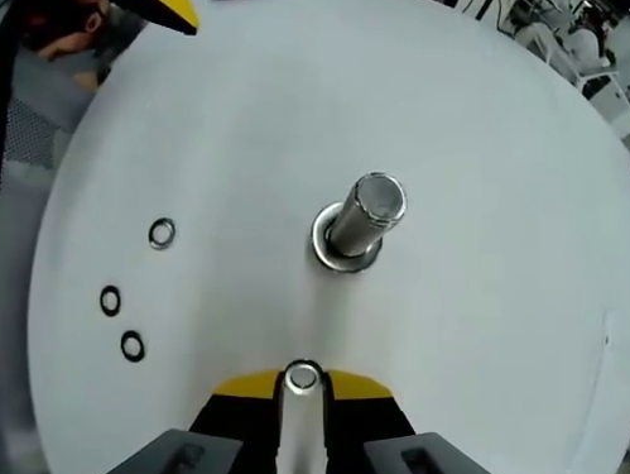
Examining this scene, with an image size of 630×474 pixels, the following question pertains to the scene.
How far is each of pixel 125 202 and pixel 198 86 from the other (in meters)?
0.10

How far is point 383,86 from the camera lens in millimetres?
184

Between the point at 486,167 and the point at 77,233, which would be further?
the point at 486,167

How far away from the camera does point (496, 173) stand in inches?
6.90

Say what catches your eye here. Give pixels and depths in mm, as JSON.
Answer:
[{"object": "large bolt", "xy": [365, 212], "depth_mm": 83}, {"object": "small washer", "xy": [303, 376], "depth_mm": 122}]

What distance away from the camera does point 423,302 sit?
14.4 cm

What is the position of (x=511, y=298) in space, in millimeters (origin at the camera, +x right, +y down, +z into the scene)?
(142, 41, 150)

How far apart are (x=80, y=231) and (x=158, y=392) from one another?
0.12 meters

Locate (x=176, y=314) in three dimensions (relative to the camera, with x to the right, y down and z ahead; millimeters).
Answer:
(-76, 42, 129)

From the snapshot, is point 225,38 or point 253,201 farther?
point 225,38

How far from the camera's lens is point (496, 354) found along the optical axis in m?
0.14

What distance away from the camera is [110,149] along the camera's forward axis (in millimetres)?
151

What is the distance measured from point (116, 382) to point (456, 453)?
17.6cm

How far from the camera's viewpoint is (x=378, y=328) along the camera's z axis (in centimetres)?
13.8

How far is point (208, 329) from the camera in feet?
0.42

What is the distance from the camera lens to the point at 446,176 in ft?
0.55

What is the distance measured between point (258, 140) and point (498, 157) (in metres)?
0.19

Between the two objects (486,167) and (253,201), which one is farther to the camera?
(486,167)
